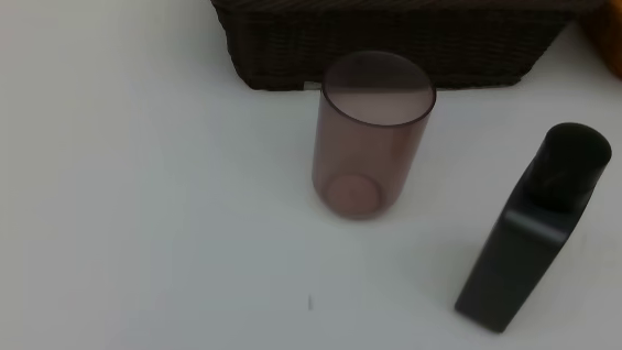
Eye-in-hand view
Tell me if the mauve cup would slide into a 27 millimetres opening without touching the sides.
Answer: no
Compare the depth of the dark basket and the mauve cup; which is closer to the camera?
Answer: mauve cup
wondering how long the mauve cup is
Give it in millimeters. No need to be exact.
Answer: 112
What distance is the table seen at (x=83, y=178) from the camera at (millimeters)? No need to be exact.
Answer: 467
